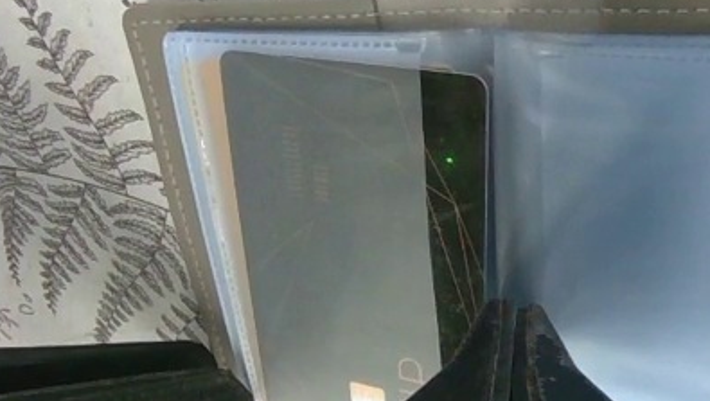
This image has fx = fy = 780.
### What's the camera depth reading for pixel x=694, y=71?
0.116 metres.

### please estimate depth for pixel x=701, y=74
0.116 metres.

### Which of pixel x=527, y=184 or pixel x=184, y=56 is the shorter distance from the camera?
Pixel x=527, y=184.

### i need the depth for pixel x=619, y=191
0.129 metres.

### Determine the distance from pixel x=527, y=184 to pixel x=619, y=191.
0.017 metres.

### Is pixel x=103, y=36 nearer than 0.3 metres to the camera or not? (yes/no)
Yes.

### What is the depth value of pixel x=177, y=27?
0.175 metres.

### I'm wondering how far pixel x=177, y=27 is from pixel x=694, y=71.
0.109 metres.

